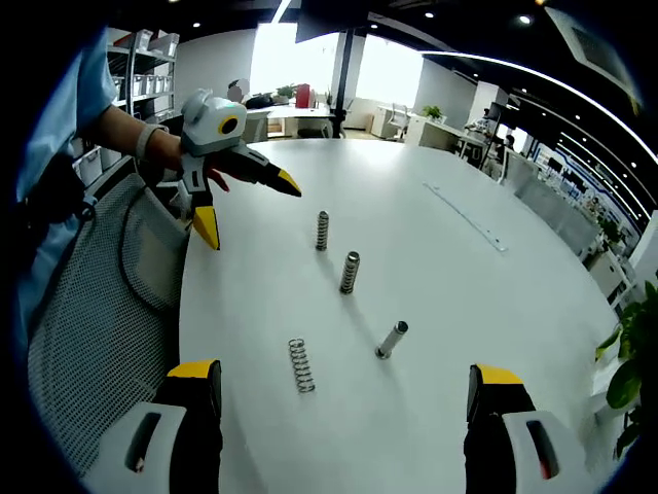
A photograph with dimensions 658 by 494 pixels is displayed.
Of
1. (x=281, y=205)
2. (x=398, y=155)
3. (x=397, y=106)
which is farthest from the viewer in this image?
(x=397, y=106)

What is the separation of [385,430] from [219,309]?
220mm

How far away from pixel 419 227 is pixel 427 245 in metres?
0.050

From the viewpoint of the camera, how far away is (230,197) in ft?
1.305

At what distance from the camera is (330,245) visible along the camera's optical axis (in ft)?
1.062

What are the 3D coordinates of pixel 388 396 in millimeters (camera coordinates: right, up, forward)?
(48, -130, 180)

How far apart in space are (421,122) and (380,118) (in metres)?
1.197

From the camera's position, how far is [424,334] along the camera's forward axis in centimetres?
23.4

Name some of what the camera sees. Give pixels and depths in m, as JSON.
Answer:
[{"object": "bare pin", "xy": [391, 338], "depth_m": 0.186}, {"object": "loose spring", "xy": [299, 364], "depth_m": 0.195}]

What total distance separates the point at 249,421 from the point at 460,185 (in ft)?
2.622

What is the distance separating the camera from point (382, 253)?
326 millimetres

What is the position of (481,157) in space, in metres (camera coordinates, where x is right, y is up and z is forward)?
(2.638, 1.943, 3.058)

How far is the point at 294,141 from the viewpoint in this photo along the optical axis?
729mm

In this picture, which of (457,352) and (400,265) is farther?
(400,265)

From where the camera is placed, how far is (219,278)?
0.837 feet

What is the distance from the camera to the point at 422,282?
0.293 m

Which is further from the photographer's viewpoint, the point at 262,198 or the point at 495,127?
the point at 495,127

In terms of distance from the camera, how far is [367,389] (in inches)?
7.28
